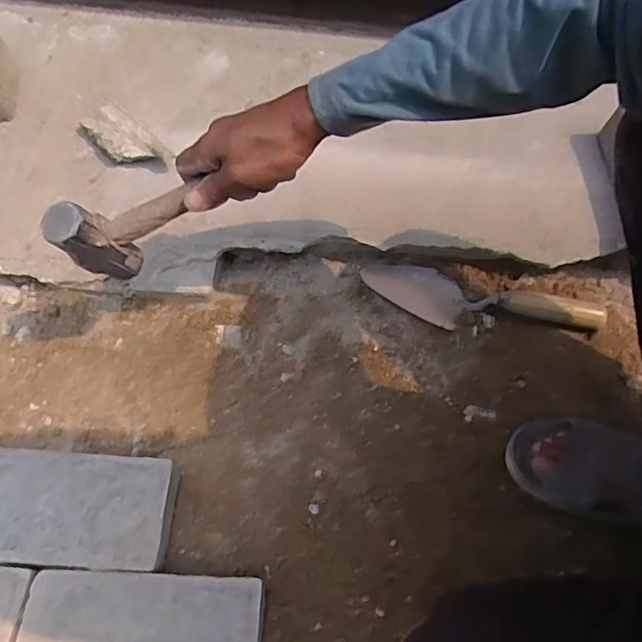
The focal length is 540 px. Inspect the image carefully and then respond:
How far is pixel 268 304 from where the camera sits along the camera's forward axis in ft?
2.33

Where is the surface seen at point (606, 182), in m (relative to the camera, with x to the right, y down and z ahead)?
(0.400, -0.194, 0.755)

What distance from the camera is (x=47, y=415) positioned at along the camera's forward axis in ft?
2.05

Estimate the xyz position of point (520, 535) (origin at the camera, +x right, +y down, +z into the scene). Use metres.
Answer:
(0.214, 0.230, 0.578)

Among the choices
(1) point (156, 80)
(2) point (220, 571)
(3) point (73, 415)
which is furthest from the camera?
(1) point (156, 80)

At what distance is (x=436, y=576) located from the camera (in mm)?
560

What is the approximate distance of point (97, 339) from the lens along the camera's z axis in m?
0.68

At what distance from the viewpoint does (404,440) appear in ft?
2.08

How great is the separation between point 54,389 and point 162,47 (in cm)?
51.9

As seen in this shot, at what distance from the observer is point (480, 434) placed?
2.094 feet

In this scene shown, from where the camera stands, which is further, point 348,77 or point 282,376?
point 282,376

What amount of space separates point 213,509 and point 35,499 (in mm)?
175

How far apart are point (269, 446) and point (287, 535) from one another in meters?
0.10

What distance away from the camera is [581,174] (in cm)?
76.3

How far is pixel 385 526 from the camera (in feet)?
1.92

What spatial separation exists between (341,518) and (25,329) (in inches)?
17.67

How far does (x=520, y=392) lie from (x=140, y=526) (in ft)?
1.52

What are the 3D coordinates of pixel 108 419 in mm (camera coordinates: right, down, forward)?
(-248, 115, 629)

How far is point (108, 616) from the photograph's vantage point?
47.3 cm

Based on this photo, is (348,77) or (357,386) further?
(357,386)

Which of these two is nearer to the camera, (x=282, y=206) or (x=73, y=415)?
(x=73, y=415)

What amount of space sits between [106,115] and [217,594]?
2.011 ft

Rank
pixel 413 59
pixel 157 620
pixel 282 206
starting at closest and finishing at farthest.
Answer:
1. pixel 413 59
2. pixel 157 620
3. pixel 282 206
